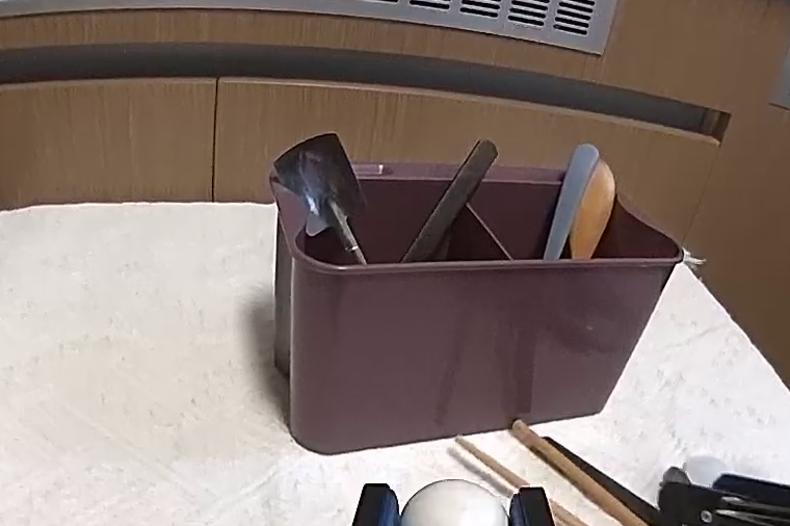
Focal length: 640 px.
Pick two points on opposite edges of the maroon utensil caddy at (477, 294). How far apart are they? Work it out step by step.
Real size ~ 12.1 cm
Endpoints: (476, 192), (479, 431)
Apparent size = sqrt((479 - 476)**2 + (431 - 192)**2) = 239 px
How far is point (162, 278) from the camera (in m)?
0.371
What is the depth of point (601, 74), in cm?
47.6
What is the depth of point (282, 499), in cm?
26.7
